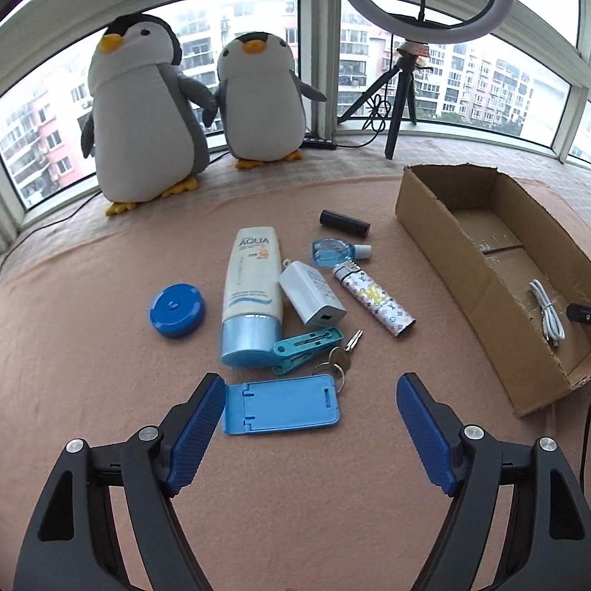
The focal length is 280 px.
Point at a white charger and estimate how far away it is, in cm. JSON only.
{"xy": [310, 294], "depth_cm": 19.3}
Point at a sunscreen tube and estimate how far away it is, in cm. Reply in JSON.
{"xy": [252, 294], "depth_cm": 19.9}
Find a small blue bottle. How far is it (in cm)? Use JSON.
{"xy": [330, 253], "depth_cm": 24.4}
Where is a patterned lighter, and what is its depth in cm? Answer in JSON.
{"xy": [348, 273], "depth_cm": 23.4}
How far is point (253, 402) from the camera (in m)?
0.176
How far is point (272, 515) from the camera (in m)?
0.135
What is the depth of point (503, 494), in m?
0.129
